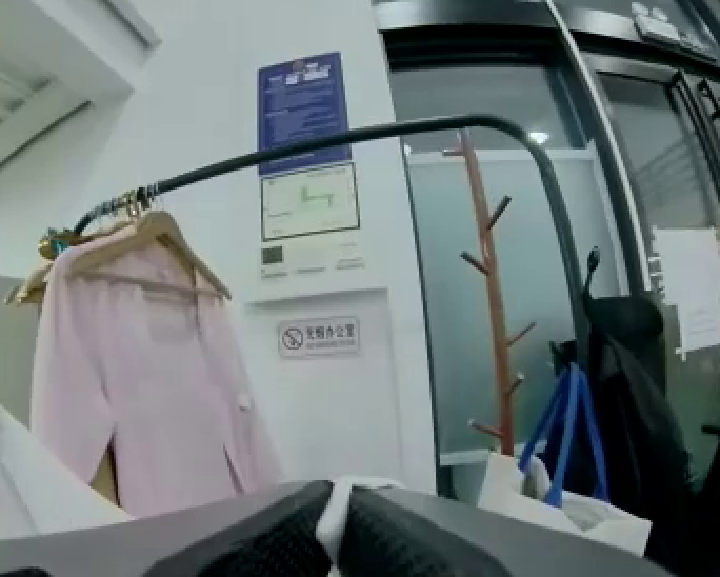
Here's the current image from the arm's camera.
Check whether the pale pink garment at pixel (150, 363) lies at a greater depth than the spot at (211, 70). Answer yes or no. no
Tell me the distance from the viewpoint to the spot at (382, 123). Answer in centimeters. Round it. 96 centimeters
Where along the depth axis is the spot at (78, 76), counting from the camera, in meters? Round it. 0.95 meters
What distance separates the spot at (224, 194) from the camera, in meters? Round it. 0.98 meters
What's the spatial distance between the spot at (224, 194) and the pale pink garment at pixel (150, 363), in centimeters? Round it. 68 centimeters
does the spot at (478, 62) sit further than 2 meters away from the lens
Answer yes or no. no
